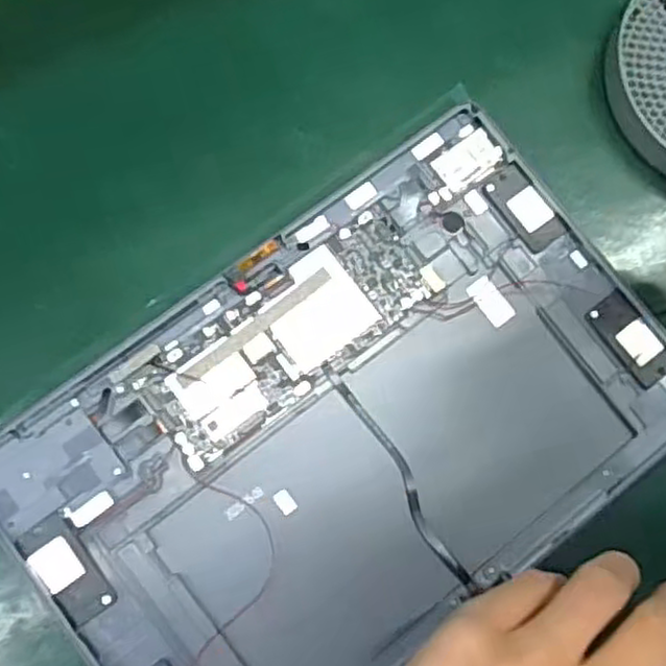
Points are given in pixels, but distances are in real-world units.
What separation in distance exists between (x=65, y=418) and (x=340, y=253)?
12.5 cm

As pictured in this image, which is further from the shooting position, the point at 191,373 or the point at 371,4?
the point at 371,4

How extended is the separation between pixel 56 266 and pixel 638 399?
261mm

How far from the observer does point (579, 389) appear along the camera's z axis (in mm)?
304

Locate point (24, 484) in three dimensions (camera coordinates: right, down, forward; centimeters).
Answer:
(-11.5, 5.7, 28.4)

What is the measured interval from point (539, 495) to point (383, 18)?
0.736 ft

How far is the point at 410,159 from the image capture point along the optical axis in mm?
320

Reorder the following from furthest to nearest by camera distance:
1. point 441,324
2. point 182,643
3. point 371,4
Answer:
point 371,4, point 441,324, point 182,643

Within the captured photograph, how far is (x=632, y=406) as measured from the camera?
0.30 m

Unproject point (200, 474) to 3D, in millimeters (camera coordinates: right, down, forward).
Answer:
(-51, 55, 290)

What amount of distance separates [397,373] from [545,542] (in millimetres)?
88

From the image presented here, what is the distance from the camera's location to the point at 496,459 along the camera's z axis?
0.980ft

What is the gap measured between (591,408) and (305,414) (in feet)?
0.38

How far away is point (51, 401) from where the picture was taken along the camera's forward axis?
0.29 m

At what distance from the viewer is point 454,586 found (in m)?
0.28

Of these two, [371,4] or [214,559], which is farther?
[371,4]

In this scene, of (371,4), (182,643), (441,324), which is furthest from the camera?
(371,4)

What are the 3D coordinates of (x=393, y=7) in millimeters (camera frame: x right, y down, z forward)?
(28, -150, 351)

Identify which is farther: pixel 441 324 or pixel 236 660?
pixel 441 324

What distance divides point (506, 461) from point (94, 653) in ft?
0.56

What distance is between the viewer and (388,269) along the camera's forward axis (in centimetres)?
30.8

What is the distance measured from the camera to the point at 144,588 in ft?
0.92

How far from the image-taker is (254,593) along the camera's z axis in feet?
0.94
